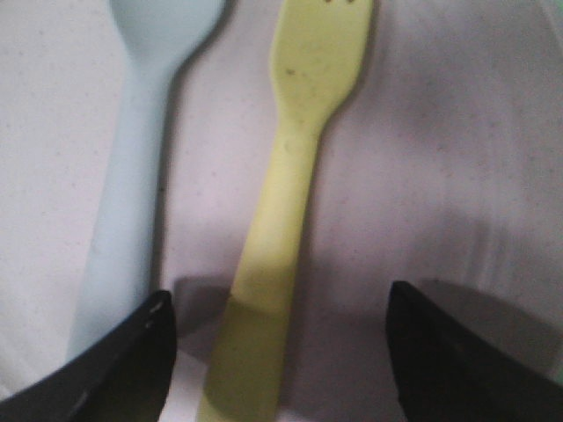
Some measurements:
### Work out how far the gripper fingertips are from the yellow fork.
The yellow fork lies roughly 78 mm from the fingertips.

